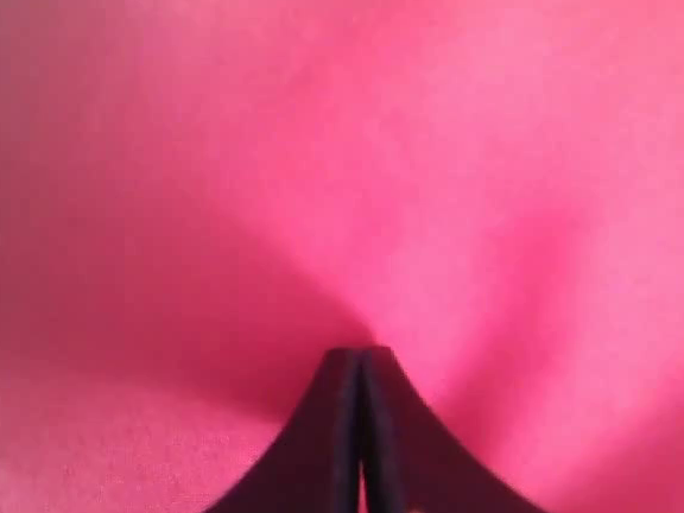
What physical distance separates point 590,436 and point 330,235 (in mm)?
65

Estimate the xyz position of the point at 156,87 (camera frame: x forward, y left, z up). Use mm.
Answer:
(111, 35, 32)

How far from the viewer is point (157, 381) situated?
0.384ft

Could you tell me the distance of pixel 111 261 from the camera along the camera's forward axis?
11.5 centimetres

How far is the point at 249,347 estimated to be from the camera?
0.116 m

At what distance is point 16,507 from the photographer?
120 millimetres

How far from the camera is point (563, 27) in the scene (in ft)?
0.360

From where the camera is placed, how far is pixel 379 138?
0.112 m

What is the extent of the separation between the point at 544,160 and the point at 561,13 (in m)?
0.028

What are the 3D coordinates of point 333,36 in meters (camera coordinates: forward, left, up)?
(0.110, 0.002, 0.042)

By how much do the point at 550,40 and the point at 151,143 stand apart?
79mm

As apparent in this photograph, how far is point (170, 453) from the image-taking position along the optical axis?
11.9 cm

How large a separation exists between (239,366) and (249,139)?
0.044m

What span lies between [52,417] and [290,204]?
6.2 centimetres

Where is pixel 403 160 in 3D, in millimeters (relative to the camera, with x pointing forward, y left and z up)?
(112, -12, 19)

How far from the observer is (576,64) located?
11.0 cm

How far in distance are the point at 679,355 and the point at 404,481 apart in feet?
0.237

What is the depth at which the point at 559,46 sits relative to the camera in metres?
0.110
